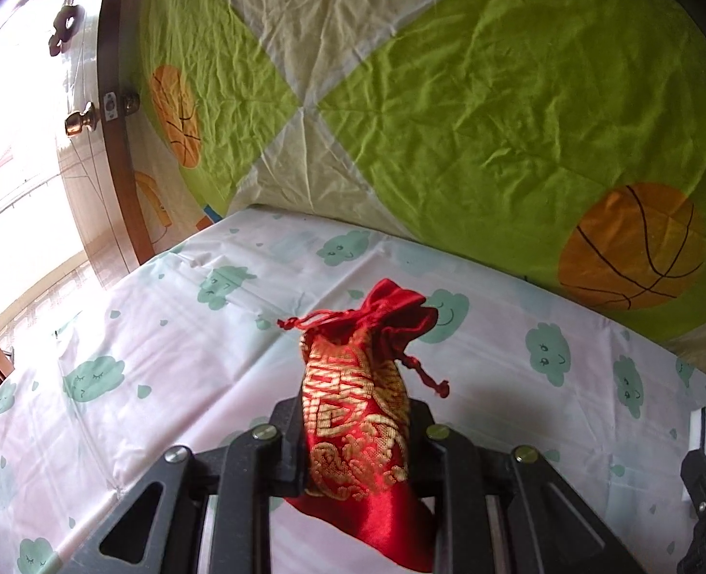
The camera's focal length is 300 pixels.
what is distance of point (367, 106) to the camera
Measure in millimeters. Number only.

211

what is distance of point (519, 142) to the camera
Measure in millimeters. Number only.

168

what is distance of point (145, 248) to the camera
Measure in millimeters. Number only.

504

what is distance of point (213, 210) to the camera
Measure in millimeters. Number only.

433

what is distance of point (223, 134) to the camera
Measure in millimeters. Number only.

298

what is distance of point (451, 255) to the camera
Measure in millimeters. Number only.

280

